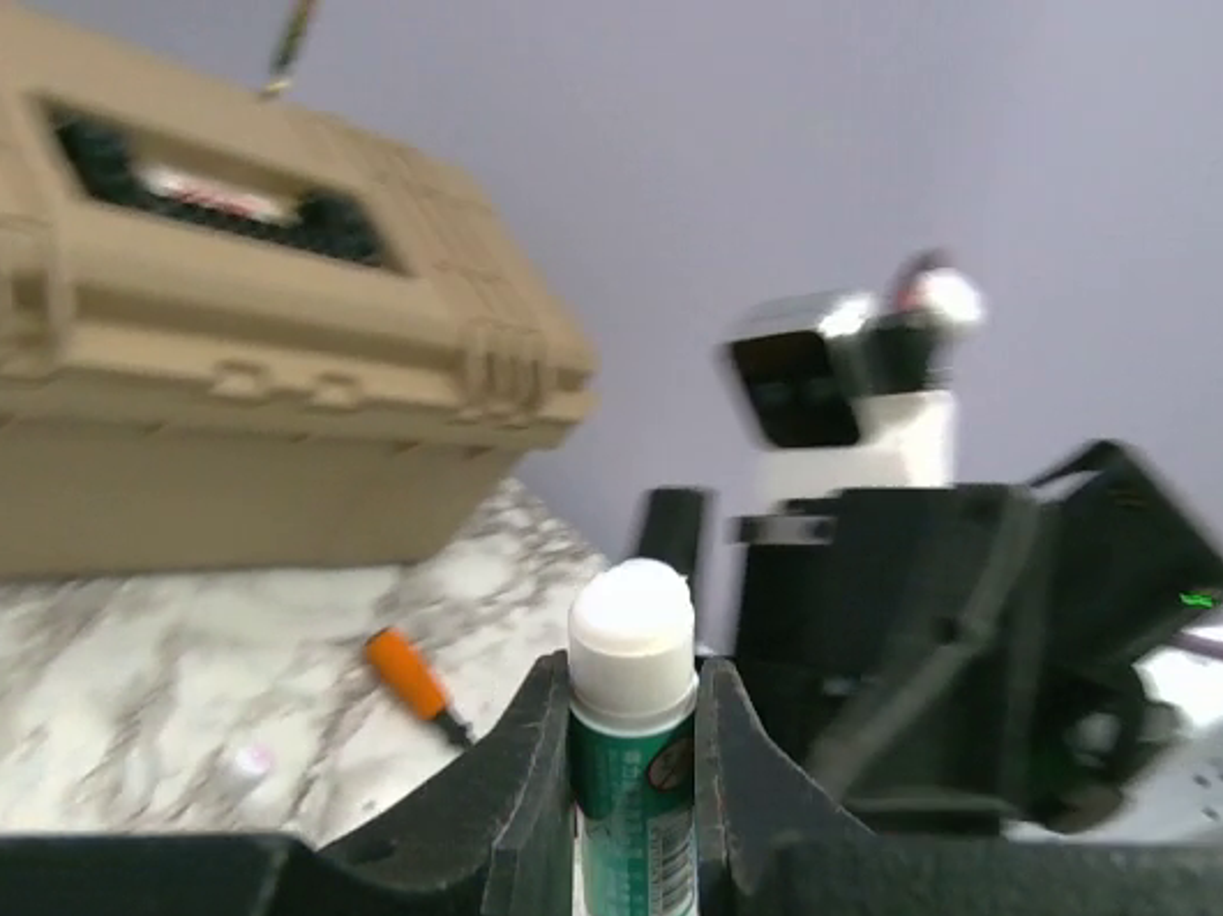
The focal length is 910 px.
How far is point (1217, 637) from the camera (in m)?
0.397
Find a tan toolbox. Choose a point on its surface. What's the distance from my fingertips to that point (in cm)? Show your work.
Where the fingertips would meet: pixel (642, 679), depth ≈ 14.9 cm
Tan toolbox: pixel (248, 333), depth ≈ 41.3 cm
Forward = object depth - fingertip depth = 41.3 - 14.9 = 26.4 cm
Right of the fingertips ≈ -19.4 cm
Down from the fingertips ≈ -12.5 cm
Straight-line distance = √(forward² + right² + down²) = √(26.4² + (-19.4)² + (-12.5)²) = 35.1 cm
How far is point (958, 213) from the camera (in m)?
0.676
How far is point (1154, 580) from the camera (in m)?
0.271
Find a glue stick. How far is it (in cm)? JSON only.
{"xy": [633, 621], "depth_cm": 12.0}
